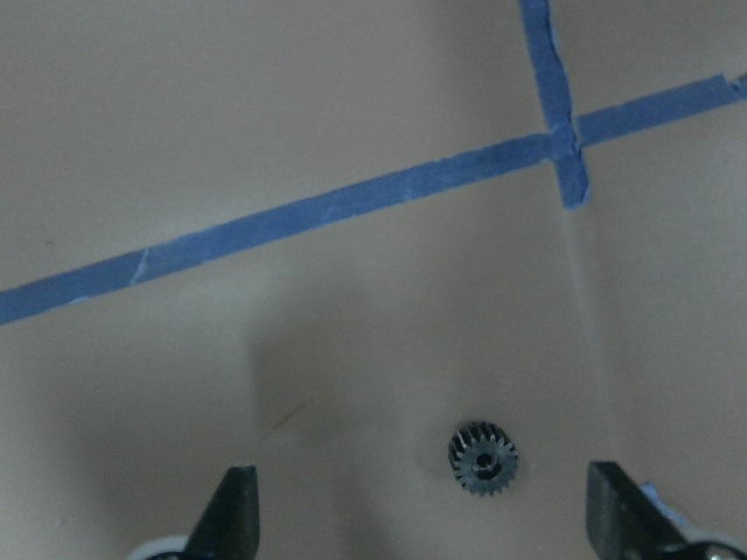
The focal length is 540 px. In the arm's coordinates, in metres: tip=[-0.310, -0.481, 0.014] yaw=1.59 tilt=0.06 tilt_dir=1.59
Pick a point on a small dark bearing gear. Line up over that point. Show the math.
Small dark bearing gear: at (483, 457)
Going straight down, the gripper lands at: (409, 442)
Error right in the picture ≈ 0.025 m
Error up in the picture ≈ -0.005 m
Picture right, in the arm's axes = (cos(yaw), sin(yaw)) = (cos(1.59), sin(1.59)) = (-0.019, 1.000)
Picture up, in the arm's axes = (-sin(yaw), cos(yaw)) = (-1.000, -0.019)
Move = error right × picture right + error up × picture up = 0.025 × (-0.019, 1.000) + (-0.005) × (-1.000, -0.019) = (0.005, 0.025) m
New position = tip + move = (-0.310, -0.481) + (0.005, 0.025) = (-0.305, -0.456) m
Length of the move = √(0.005² + 0.025²) = 0.025 m
Lined up before moving (within 0.02 m)? 0.025 ≥ 0.02, so no
